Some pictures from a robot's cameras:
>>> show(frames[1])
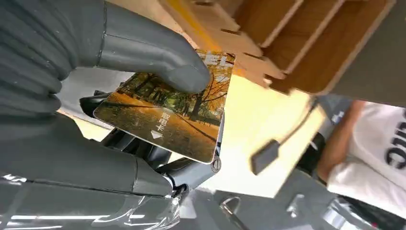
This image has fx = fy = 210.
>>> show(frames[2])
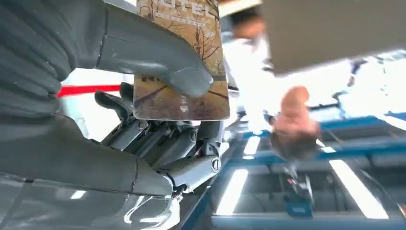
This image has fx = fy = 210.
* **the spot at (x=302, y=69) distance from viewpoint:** 36 cm
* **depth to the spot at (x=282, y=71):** 37 cm
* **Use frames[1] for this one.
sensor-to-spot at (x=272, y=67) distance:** 15 cm
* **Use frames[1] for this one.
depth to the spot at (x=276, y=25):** 14 cm
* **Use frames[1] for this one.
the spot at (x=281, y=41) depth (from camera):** 16 cm
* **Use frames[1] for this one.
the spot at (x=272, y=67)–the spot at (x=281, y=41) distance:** 3 cm
